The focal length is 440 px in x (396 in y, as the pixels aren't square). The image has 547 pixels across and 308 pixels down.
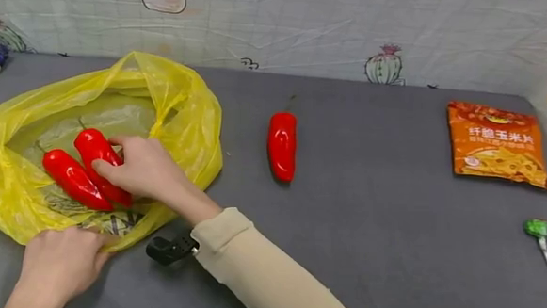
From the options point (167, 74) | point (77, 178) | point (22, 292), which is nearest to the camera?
point (22, 292)

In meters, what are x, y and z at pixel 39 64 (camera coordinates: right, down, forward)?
(-0.403, -0.171, 0.701)

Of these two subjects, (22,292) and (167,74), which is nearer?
(22,292)

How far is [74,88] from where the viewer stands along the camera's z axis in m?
0.620

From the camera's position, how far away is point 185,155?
0.585 metres

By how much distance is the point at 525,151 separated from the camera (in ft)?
2.426

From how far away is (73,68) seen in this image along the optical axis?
723 millimetres

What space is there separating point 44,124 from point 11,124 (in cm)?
11.0

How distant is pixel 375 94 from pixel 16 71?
2.029 feet

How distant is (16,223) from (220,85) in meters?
0.408

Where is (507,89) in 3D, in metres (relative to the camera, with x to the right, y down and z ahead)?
(0.377, -0.119, 0.824)

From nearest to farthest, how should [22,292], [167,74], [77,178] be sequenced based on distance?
[22,292] → [77,178] → [167,74]

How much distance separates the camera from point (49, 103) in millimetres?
584

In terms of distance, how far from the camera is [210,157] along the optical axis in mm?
589

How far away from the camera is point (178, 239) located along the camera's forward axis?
0.482m

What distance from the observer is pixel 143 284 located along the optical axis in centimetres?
52.5

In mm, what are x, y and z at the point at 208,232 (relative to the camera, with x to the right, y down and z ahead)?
(-66, 90, 454)

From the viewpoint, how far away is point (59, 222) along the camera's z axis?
1.766 feet

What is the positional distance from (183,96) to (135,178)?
0.215 m

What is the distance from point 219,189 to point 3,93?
1.290 ft

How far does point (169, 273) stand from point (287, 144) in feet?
0.851

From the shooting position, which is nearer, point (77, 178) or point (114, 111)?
point (77, 178)

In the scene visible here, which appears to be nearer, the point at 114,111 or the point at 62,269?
the point at 62,269
